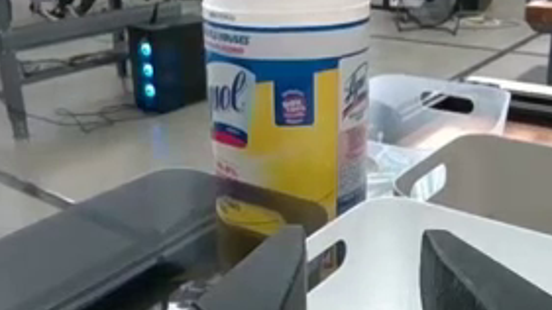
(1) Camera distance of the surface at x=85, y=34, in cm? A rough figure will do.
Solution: roughly 332 cm
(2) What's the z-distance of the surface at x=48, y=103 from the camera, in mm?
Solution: roughly 3738 mm
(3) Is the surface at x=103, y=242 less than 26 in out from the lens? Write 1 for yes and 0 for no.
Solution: 1
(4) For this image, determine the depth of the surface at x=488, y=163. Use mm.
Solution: roughly 489 mm
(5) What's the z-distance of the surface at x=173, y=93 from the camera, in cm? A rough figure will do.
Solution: roughly 358 cm
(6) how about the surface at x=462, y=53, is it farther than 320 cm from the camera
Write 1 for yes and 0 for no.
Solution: 1
